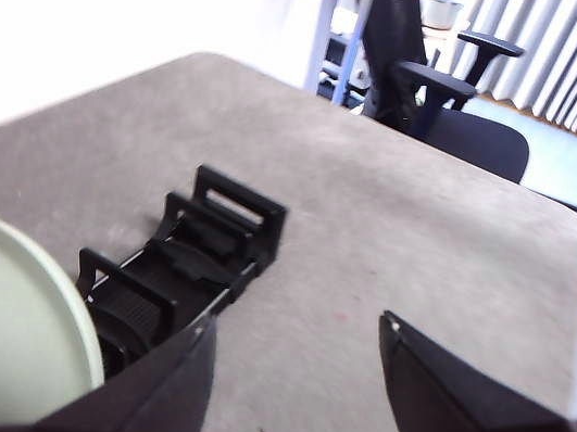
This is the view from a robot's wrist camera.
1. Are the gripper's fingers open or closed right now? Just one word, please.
Open
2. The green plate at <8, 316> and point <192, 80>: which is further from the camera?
point <192, 80>
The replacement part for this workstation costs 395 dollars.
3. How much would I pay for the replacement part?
The replacement part costs 395 dollars.
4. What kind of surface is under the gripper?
A grey tabletop
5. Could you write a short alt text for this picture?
A black rack sits on a grey table beside a pale green rounded object, with an office chair in the background.
